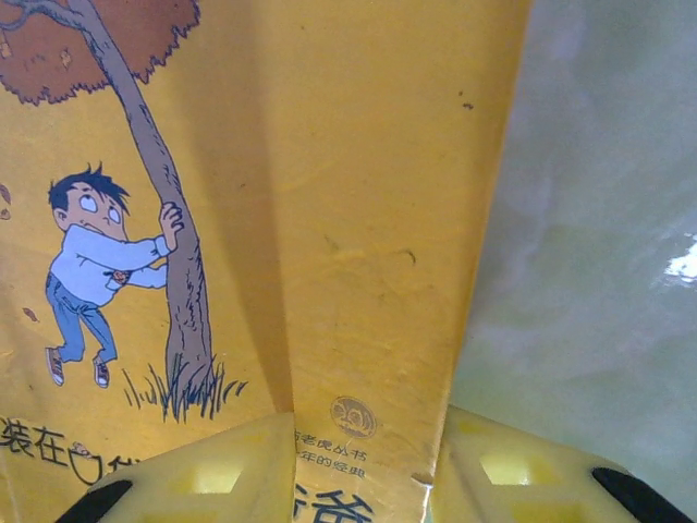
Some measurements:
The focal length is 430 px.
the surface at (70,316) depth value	98 mm.
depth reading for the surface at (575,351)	81 mm.
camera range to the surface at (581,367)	81 mm.
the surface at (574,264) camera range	75 mm.
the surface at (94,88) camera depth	79 mm.
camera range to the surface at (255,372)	86 mm.
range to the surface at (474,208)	63 mm.
